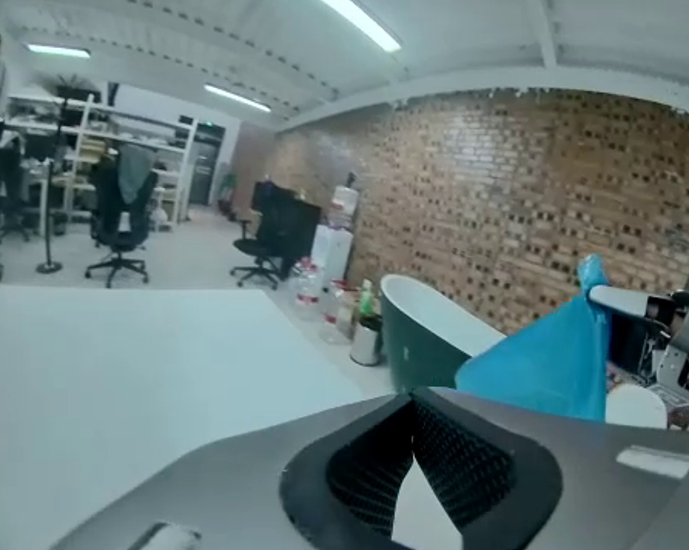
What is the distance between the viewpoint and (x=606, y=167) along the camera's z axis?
29.98 inches

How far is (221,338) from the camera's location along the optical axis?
0.465 m

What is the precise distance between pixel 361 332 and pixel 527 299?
1.157 m

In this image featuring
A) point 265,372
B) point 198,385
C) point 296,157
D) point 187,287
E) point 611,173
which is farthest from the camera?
point 296,157

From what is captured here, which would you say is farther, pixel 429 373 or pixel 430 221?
pixel 430 221

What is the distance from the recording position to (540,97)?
1.046 meters

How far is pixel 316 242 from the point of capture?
249.9 centimetres

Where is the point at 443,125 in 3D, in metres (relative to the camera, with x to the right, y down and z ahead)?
(0.813, -1.343, 1.709)

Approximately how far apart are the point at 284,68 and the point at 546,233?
382.6 centimetres

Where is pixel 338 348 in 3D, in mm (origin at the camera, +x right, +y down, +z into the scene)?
(-59, 571, 1787)

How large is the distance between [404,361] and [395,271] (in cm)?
103.5

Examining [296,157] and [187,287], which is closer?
[187,287]

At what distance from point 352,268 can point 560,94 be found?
249.8 cm

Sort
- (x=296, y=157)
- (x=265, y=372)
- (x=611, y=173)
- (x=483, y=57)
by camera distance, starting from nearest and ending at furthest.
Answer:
(x=265, y=372)
(x=611, y=173)
(x=483, y=57)
(x=296, y=157)

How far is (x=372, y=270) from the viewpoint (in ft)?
7.733

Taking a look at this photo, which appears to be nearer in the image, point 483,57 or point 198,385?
point 198,385

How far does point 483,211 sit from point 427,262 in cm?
61.5

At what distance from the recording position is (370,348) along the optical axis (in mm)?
1609

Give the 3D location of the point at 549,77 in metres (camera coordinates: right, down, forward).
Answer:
(1.423, -1.516, 0.962)

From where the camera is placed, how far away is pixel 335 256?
8.058ft

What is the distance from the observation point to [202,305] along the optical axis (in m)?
0.552

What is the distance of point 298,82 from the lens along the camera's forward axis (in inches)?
114.38

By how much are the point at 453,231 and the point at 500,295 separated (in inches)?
23.97
